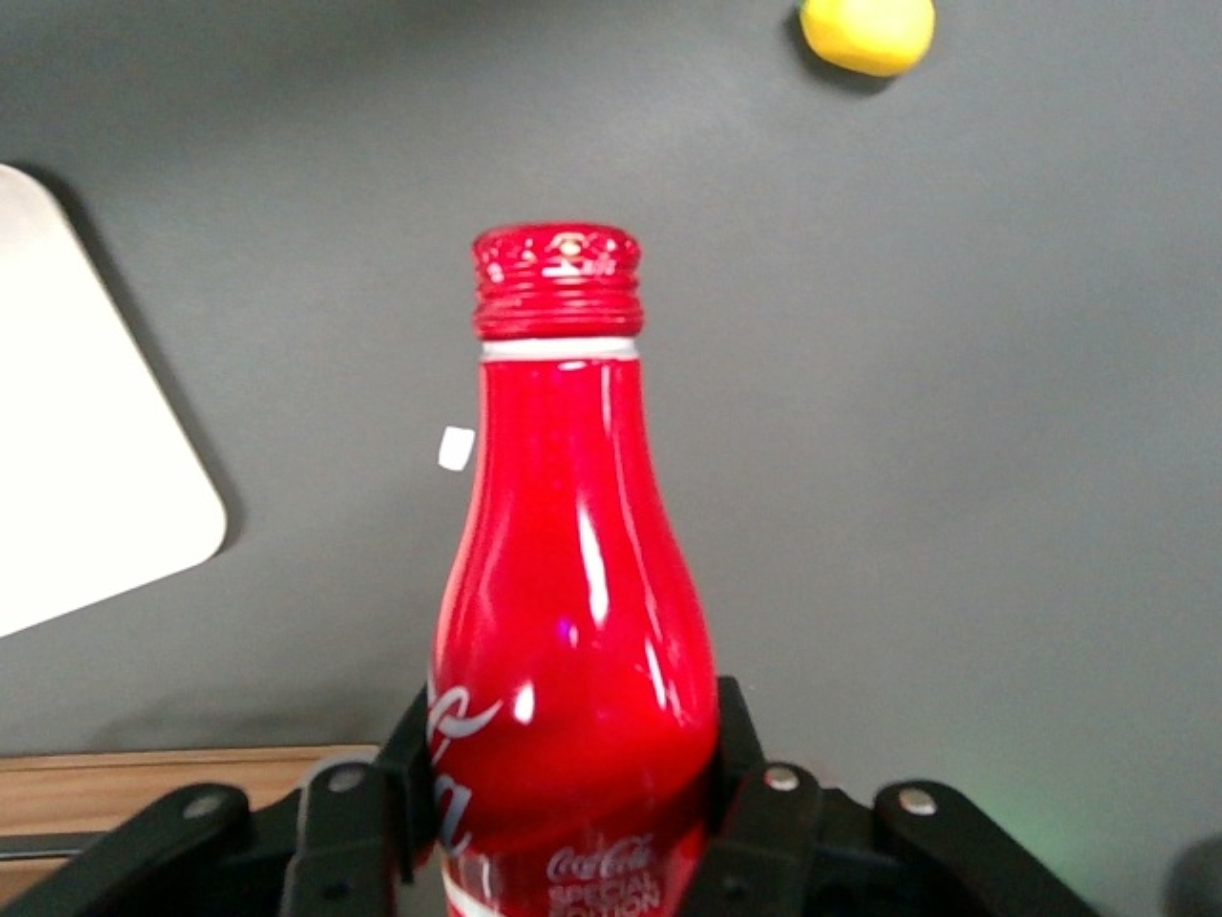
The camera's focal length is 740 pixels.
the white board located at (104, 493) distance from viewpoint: 47.8 cm.
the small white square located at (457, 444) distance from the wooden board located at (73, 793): 33.7 cm.
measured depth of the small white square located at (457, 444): 49.9 cm.
